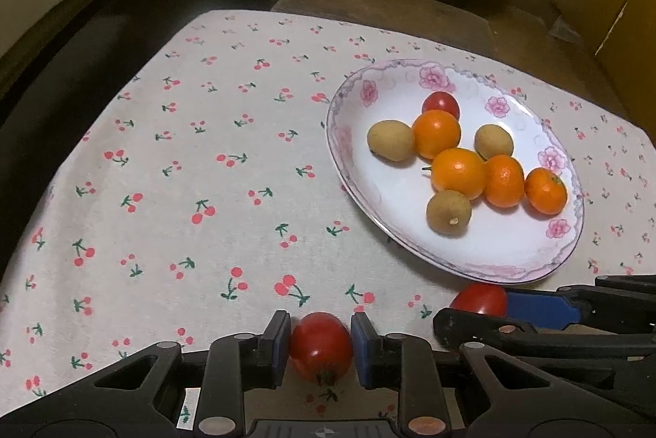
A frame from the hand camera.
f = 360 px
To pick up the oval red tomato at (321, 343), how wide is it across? 2.8 centimeters.
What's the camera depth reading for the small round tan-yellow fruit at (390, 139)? 20.8 centimeters.
